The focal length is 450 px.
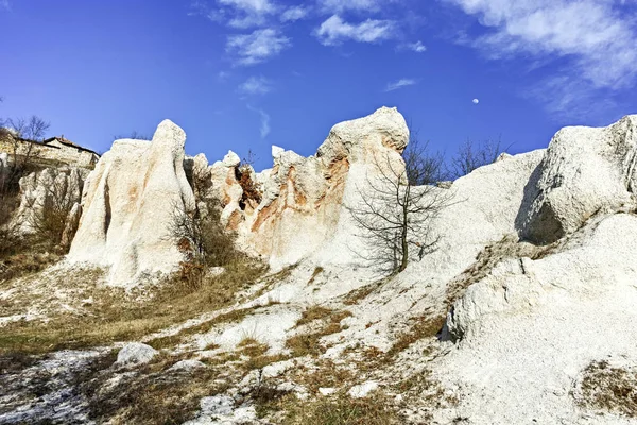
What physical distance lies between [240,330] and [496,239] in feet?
28.4

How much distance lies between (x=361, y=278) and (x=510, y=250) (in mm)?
7388

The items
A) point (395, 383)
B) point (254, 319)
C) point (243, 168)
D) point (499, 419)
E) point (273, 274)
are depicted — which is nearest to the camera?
point (499, 419)

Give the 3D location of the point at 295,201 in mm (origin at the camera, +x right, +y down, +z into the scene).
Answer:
(-1321, -645, 25984)

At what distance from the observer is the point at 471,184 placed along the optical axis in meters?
17.7

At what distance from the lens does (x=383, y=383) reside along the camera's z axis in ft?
27.3

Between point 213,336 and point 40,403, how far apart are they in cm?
587

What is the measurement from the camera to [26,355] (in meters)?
12.7

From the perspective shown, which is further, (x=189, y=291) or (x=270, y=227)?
(x=270, y=227)

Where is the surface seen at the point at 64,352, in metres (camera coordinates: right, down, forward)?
(-7.45, 4.09, 13.16)

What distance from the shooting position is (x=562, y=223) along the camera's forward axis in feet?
38.0

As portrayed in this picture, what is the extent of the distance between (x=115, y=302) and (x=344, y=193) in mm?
12429

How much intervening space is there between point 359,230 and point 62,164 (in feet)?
128

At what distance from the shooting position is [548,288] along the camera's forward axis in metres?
8.70

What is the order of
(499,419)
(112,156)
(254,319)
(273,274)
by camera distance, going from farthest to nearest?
(112,156) → (273,274) → (254,319) → (499,419)

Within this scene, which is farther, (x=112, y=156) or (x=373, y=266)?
(x=112, y=156)

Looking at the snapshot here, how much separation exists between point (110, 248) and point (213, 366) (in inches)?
723

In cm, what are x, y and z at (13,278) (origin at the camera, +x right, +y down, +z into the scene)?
(-1653, 359, 2431)

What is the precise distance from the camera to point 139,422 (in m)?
7.36

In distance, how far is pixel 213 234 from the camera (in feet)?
89.9

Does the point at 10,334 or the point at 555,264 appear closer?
the point at 555,264

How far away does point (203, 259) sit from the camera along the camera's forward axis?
2480 centimetres

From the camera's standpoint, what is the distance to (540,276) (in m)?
8.81
